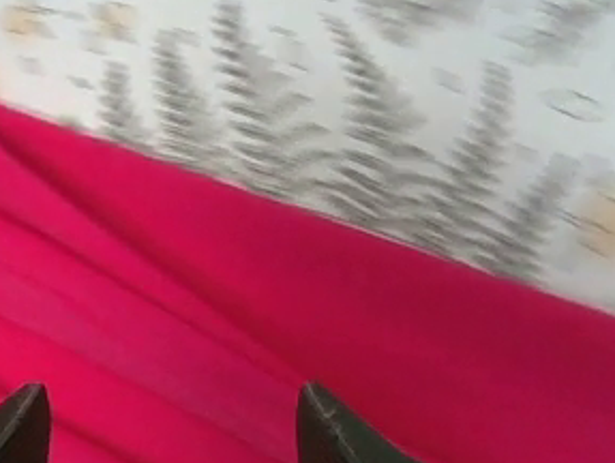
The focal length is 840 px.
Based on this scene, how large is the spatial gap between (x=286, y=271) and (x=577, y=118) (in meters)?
0.079

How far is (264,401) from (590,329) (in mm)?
83

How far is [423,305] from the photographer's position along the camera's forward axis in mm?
216

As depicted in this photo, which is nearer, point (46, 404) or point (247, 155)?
point (46, 404)

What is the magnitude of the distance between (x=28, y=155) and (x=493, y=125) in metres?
0.130

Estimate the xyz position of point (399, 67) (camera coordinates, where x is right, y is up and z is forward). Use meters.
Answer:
(0.022, 0.041, 0.222)

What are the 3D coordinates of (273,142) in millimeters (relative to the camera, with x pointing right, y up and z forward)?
(-10, 24, 230)

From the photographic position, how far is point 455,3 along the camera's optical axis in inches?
8.61

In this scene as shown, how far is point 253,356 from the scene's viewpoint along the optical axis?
0.748 ft

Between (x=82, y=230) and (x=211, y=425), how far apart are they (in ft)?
0.217

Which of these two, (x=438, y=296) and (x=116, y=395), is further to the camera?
(x=116, y=395)

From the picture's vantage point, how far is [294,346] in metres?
0.225

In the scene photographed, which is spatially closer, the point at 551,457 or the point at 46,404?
the point at 46,404

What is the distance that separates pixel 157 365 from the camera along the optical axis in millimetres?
235

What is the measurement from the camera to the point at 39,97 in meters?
0.247

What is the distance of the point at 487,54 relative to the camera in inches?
8.55

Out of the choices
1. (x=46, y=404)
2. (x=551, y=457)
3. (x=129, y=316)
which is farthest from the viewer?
(x=129, y=316)

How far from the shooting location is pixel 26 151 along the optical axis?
9.59 inches

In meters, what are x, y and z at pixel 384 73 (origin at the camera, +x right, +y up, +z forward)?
(0.019, 0.040, 0.223)

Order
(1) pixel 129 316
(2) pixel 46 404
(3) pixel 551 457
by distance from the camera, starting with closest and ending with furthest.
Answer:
(2) pixel 46 404, (3) pixel 551 457, (1) pixel 129 316

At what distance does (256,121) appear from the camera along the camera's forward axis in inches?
9.11

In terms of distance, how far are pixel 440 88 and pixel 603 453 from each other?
0.097 metres

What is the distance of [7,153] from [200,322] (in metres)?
0.077
